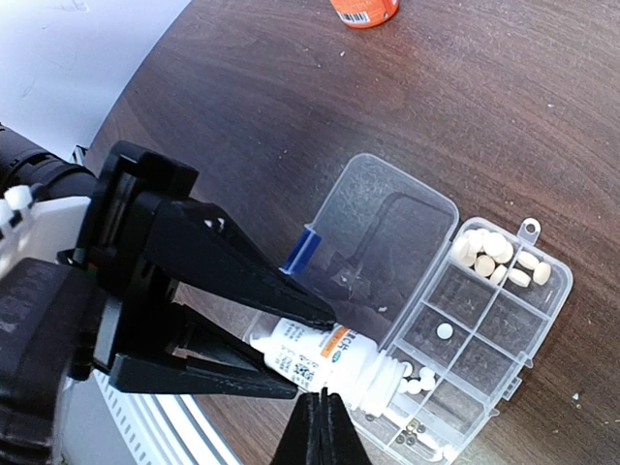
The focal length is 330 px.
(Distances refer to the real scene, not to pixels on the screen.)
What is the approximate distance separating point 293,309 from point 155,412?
0.225 m

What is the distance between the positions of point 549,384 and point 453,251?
3.54 inches

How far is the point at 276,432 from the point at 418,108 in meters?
0.233

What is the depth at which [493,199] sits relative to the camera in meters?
0.164

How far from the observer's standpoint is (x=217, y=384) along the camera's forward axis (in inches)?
4.51

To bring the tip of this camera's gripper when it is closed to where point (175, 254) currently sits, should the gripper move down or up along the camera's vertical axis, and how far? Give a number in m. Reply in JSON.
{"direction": "up", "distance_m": 0.047}

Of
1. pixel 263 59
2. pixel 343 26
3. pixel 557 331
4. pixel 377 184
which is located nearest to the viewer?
pixel 557 331

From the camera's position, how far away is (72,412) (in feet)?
1.035

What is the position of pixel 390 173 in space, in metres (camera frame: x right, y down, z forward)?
(0.047, -0.034, 0.196)

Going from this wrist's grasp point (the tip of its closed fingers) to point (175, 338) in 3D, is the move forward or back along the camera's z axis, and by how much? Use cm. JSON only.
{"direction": "forward", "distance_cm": 4.2}

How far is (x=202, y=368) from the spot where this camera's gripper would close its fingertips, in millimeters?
50

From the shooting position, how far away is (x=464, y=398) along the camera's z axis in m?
0.144

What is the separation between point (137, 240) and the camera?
3.85 inches

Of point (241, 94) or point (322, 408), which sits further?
point (241, 94)

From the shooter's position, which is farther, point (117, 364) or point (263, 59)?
point (263, 59)

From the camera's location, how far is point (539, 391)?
128 millimetres

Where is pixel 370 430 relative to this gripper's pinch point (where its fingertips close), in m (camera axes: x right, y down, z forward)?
(0.030, 0.060, 0.070)

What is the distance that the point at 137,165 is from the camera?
0.098 meters

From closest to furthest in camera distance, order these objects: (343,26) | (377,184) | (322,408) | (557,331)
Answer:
(322,408)
(557,331)
(377,184)
(343,26)

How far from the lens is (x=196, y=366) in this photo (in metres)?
0.113

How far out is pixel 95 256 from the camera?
9.7 centimetres

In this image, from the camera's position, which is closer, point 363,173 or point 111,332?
point 111,332

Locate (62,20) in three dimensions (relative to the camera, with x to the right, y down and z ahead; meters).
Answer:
(-0.400, -0.331, 0.338)

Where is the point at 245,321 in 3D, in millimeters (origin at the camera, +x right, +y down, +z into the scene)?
(-48, 63, 220)

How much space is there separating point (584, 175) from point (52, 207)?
24.0 centimetres

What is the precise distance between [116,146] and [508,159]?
19.2cm

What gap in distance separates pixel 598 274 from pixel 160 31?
2.148 ft
